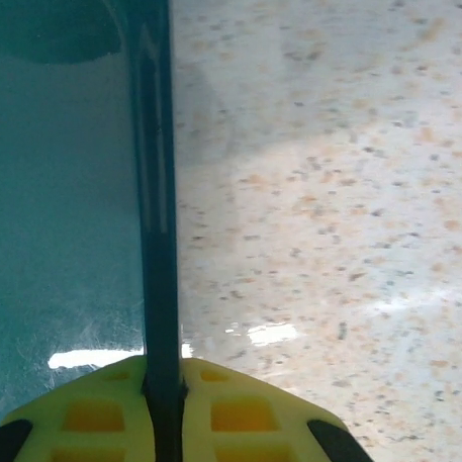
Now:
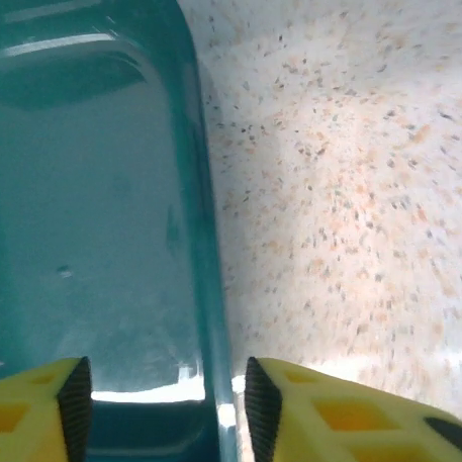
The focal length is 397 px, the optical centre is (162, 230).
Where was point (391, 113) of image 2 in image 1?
[399, 3]
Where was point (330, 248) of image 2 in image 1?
[322, 180]
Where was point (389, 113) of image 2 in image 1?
[397, 3]
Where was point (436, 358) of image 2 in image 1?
[433, 301]
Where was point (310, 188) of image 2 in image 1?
[300, 104]
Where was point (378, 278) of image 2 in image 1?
[376, 214]
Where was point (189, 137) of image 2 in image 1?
[146, 33]
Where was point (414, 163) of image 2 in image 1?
[423, 68]
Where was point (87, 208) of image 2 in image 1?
[7, 141]
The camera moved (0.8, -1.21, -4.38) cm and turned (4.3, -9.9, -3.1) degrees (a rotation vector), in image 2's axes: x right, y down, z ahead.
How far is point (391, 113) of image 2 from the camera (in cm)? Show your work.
Same point in image 1: (399, 3)
Lens distortion: small
With the camera's turn undone = (399, 3) rotated by (-4.3, 9.9, 3.1) degrees = (504, 30)
Shift in x = 504 − 391 = 113 px
Pixels from centre = 504 − 162 = 342 px
Depth = (focal length × move right − pixels from centre × move ahead) / shift = (397 × 0.8 − 342 × (-4.38)) / 113 = (317.6 − (-1497.96)) / 113 = 1815.56 / 113 = 16.1 cm
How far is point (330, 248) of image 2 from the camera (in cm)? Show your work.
Same point in image 1: (322, 180)
Lens distortion: small
With the camera's turn undone = (322, 180) rotated by (-4.3, 9.9, 3.1) degrees = (409, 218)
Shift in x = 409 − 330 = 79 px
Pixels from centre = 409 − 162 = 247 px
Depth = (focal length × move right − pixels from centre × move ahead) / shift = (397 × 0.8 − 247 × (-4.38)) / 79 = (317.6 − (-1081.86)) / 79 = 1399.46 / 79 = 17.7 cm
